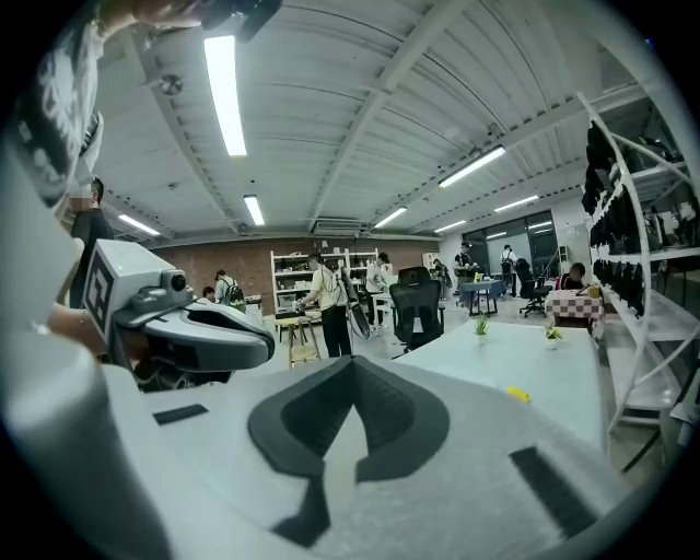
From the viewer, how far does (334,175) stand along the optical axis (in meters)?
2.389

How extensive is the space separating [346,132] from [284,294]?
3.763 metres

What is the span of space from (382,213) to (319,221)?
181.2 cm

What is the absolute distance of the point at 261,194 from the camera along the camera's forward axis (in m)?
2.862

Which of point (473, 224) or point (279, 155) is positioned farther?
point (473, 224)

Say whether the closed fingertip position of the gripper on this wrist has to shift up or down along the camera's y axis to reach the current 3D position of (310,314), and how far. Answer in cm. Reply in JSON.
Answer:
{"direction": "down", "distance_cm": 43.2}

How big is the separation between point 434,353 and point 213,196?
377.7cm

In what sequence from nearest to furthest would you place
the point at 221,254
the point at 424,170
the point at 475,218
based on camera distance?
the point at 424,170 < the point at 221,254 < the point at 475,218

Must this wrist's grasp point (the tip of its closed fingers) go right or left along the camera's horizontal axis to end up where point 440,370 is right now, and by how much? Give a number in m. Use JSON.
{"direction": "right", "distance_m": 0.300}

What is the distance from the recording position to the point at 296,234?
4.701 meters

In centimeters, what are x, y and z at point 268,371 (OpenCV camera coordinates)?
(-119.8, 137.7, 201.7)

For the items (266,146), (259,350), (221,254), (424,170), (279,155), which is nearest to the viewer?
(259,350)

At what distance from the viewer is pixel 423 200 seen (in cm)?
392.1

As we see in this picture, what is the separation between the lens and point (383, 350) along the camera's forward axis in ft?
7.959

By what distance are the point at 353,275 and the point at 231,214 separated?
3.688 m

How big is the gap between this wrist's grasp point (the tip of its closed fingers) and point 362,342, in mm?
3021

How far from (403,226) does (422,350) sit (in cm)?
562.6

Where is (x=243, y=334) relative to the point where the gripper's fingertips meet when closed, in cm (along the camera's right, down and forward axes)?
(-7.8, -0.7, 0.5)

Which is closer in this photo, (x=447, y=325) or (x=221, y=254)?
(x=447, y=325)

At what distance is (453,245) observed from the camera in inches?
214.63

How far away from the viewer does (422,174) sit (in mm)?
2769

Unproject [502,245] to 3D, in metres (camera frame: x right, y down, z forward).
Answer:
(5.071, -1.017, 4.323)

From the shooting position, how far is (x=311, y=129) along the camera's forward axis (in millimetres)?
1616

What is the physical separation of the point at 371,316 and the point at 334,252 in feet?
7.416

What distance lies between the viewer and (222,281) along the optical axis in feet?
9.269

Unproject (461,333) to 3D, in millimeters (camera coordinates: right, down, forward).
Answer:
(553, 291, 717)
